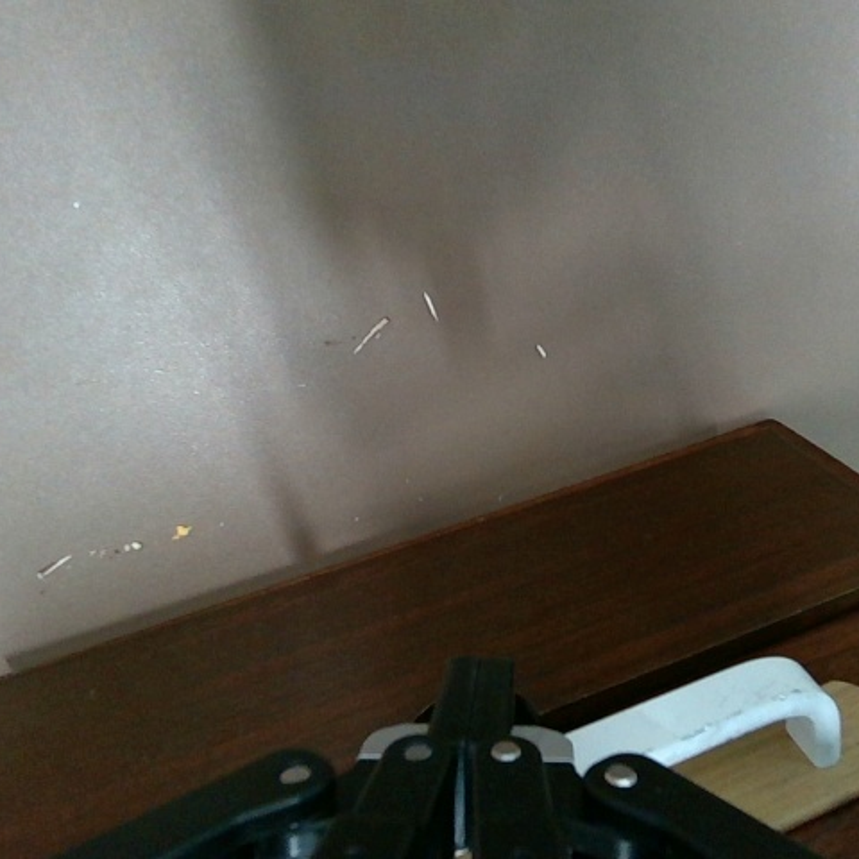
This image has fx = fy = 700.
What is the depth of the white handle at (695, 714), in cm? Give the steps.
True size: about 5.4 cm
Edge pixels: (608, 716), (837, 711)
Size in the image = sqrt((837 - 608)^2 + (716 - 711)^2) = 229 px
Distance = focal length * true size / size in the image = 700 * 5.4 / 229 = 16.5 cm
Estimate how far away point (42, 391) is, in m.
0.23
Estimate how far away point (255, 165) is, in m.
0.22
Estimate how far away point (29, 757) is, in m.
0.22
